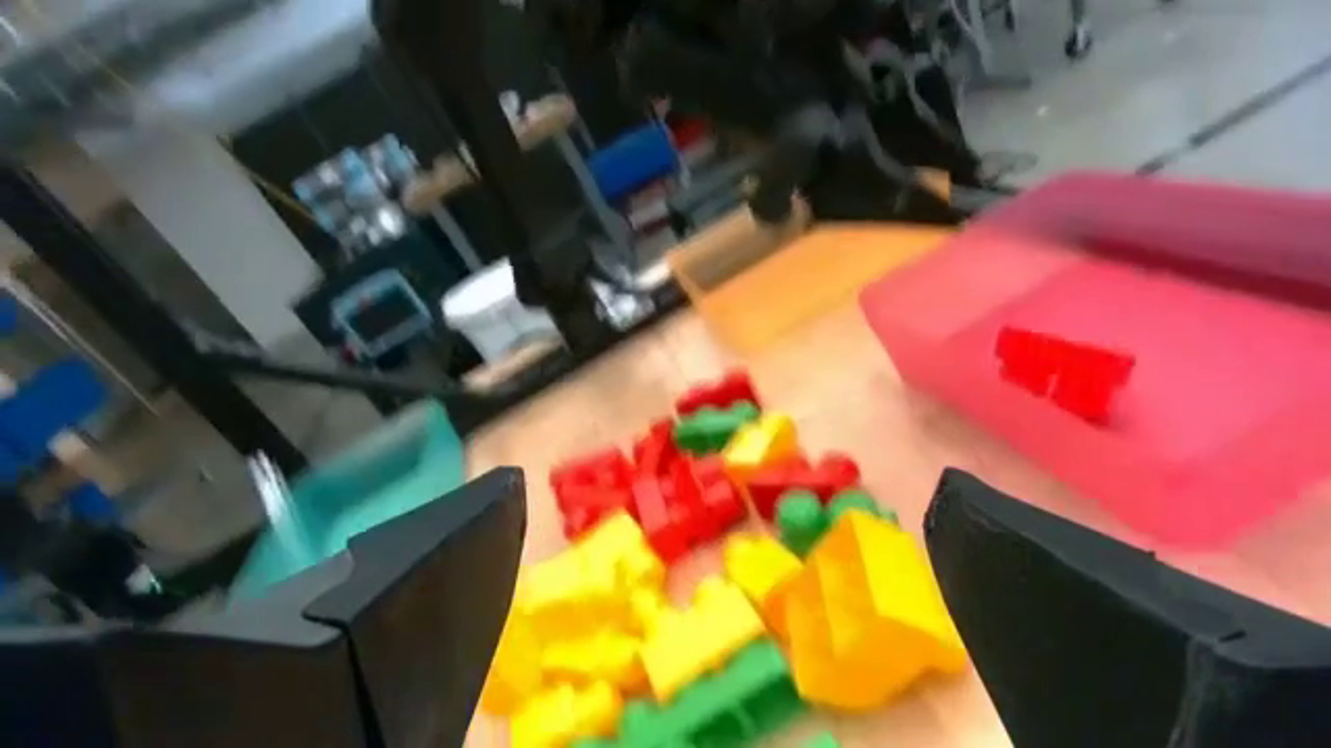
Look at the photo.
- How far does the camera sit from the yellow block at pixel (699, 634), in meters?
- 0.343 meters.
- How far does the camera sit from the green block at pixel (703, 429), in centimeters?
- 49.4 centimeters.
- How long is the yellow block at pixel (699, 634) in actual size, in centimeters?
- 6.1 centimeters.
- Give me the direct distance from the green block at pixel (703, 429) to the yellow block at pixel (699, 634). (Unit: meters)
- 0.178 meters.
